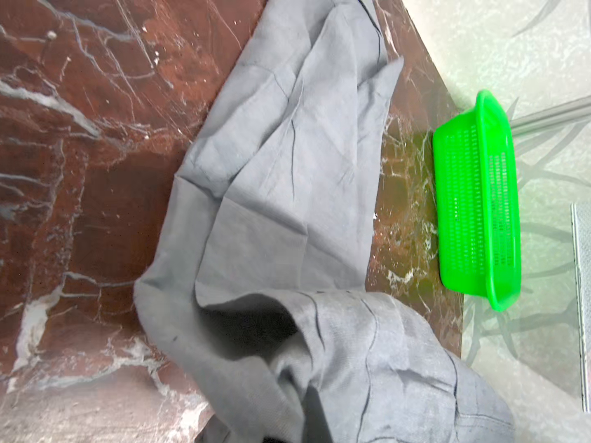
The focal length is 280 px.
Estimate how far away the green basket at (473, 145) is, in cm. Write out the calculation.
True size ≈ 30.7 cm
Edge pixels: (472, 110), (482, 296)
Size in pixels = √((482 − 472)² + (296 − 110)²) = 186 px
Distance = focal length × true size / size in pixels = 280 × 30.7 / 186 = 46.2 cm
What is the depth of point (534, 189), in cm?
67.4
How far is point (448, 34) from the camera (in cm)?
57.5
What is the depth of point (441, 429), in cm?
17.5
